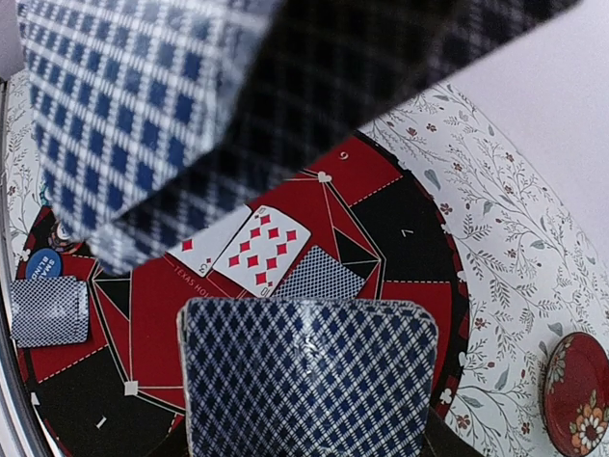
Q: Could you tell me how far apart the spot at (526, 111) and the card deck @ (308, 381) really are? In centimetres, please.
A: 54.8 centimetres
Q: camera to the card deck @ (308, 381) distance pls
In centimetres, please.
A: 5.5 centimetres
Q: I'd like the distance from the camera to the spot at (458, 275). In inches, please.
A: 13.0 inches
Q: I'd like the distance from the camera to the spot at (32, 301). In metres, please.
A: 0.242 metres
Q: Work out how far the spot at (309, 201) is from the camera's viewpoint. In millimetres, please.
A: 346 millimetres
